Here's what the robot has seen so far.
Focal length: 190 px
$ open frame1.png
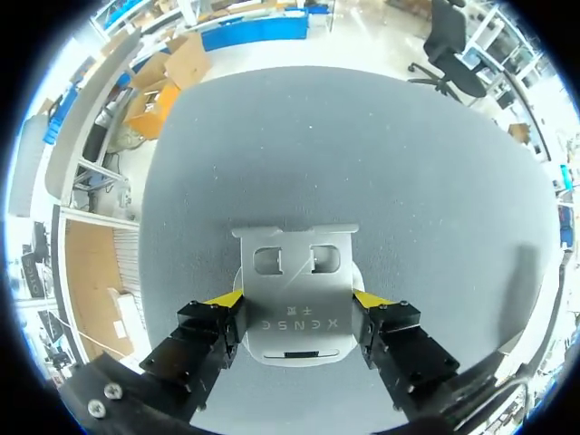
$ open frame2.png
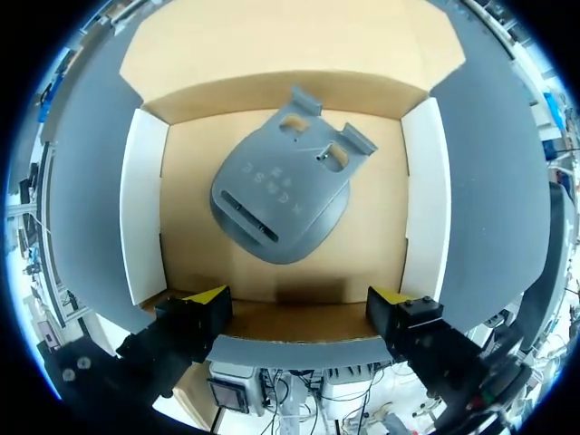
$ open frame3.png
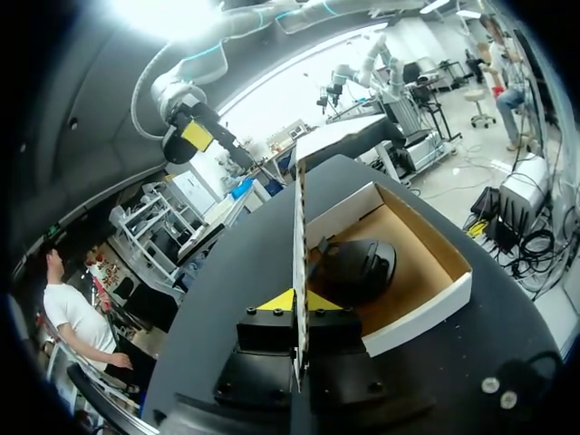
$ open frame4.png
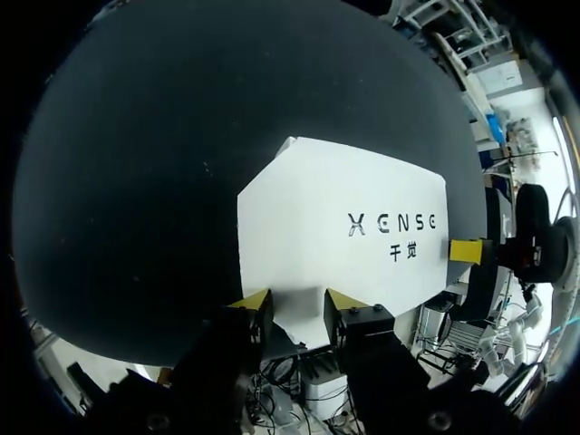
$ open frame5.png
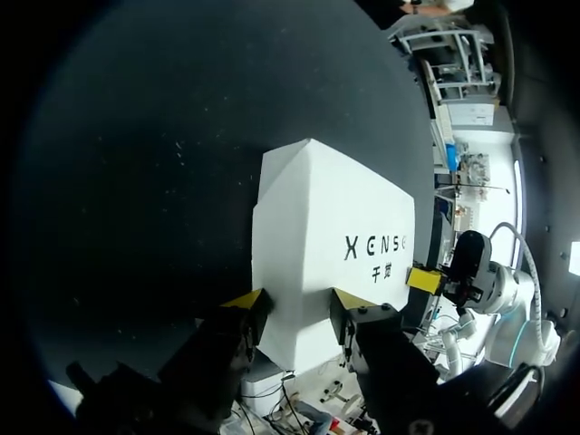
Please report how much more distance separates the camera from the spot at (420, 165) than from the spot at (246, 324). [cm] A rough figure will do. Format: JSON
{"value_cm": 32}
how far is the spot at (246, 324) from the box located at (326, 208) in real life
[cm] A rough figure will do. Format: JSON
{"value_cm": 7}
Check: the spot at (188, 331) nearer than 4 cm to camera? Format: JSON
{"value": false}
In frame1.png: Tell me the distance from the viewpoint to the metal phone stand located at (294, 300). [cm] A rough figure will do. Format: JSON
{"value_cm": 10}
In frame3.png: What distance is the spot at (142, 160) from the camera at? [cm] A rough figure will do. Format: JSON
{"value_cm": 284}
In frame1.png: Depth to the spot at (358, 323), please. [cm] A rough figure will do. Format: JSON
{"value_cm": 9}
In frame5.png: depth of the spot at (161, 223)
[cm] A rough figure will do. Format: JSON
{"value_cm": 8}
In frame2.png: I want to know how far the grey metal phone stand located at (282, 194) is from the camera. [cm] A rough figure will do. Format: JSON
{"value_cm": 11}
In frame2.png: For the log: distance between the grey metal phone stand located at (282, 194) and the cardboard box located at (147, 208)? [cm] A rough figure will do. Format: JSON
{"value_cm": 11}
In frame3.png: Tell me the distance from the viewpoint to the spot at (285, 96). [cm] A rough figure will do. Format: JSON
{"value_cm": 375}
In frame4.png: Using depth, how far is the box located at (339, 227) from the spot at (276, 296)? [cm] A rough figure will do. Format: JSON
{"value_cm": 6}
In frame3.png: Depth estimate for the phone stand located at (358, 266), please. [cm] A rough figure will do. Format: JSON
{"value_cm": 19}
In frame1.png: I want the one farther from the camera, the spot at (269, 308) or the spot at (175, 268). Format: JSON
{"value": "spot at (175, 268)"}
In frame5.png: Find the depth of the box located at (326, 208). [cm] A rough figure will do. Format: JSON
{"value_cm": 10}
